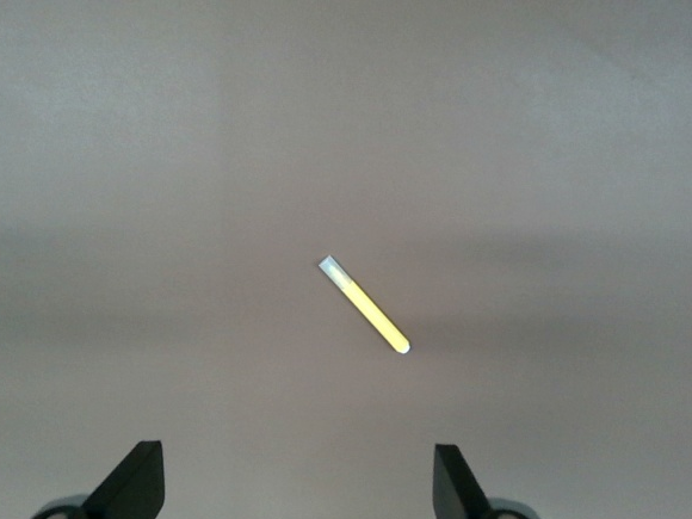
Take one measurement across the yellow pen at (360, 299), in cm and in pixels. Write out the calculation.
True size ≈ 13.5 cm
Edge pixels: (323, 259), (407, 351)
Size in the image = √((407 − 323)² + (351 − 259)²) = 125 px
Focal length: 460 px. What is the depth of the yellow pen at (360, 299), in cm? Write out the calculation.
Distance = focal length × true size / size in the image = 460 × 13.5 / 125 = 49.7 cm
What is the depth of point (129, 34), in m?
0.409
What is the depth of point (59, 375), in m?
0.502
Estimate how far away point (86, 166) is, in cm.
44.1
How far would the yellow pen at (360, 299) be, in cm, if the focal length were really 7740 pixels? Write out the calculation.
Distance = focal length × true size / size in the image = 7740 × 13.5 / 125 = 835.9 cm
